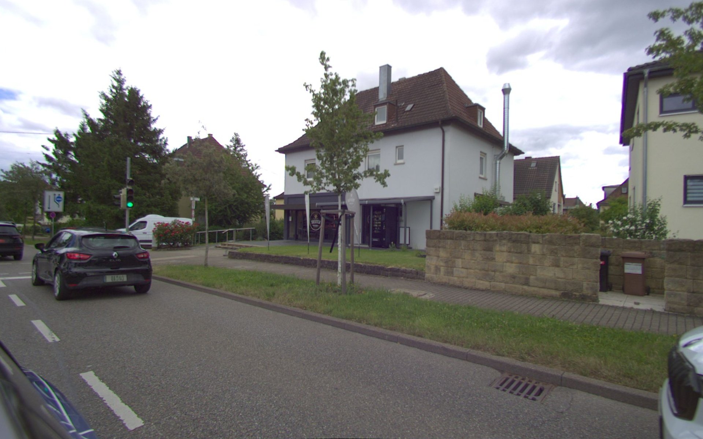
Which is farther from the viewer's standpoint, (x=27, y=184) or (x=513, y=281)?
(x=27, y=184)

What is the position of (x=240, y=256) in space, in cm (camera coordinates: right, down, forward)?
(-450, 160, 1548)

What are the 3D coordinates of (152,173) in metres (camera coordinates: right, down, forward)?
(-16.77, -3.82, 31.71)

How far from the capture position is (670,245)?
25.8ft

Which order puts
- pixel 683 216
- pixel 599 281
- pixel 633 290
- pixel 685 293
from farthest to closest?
pixel 683 216, pixel 633 290, pixel 599 281, pixel 685 293

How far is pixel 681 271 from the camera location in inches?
282

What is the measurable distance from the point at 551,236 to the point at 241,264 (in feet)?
34.6

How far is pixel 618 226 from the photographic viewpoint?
9.20 metres

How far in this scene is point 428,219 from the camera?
728 inches

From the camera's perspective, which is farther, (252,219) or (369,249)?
(252,219)

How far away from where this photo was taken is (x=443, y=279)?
9.23m

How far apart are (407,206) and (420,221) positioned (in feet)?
3.61

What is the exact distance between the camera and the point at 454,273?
9059 mm

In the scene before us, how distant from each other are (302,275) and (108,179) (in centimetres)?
2496

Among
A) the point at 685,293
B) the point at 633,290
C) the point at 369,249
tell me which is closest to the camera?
the point at 685,293

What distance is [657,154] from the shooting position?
41.7ft

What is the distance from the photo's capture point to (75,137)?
129 feet

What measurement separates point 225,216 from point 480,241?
32.8m

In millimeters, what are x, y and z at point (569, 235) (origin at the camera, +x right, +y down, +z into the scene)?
(4519, 330, 7381)

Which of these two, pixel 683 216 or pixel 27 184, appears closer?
pixel 683 216

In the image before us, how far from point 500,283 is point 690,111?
10183 millimetres

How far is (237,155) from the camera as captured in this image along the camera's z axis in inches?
1537

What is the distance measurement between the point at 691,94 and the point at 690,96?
0.17ft
